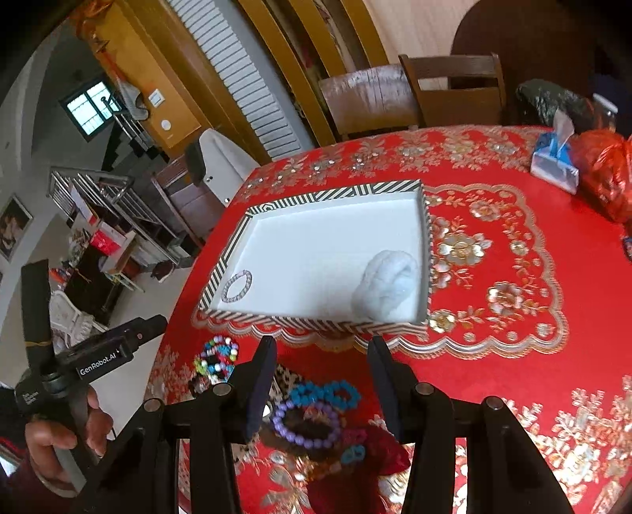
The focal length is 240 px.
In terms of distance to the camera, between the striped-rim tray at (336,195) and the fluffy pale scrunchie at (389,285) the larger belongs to the striped-rim tray.
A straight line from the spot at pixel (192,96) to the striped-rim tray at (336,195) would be 0.989 m long.
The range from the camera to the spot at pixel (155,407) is 0.061 m.
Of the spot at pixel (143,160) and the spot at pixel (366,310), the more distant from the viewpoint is the spot at pixel (143,160).
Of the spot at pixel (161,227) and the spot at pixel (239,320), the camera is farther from the spot at pixel (161,227).
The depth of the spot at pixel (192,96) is 0.758 m.
